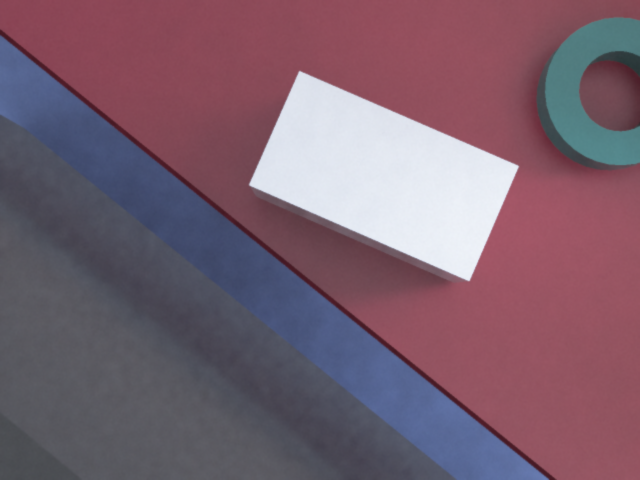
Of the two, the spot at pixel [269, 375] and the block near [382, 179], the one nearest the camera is the block near [382, 179].
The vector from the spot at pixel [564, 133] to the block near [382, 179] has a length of eight centimetres.
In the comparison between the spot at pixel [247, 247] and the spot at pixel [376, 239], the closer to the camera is the spot at pixel [376, 239].
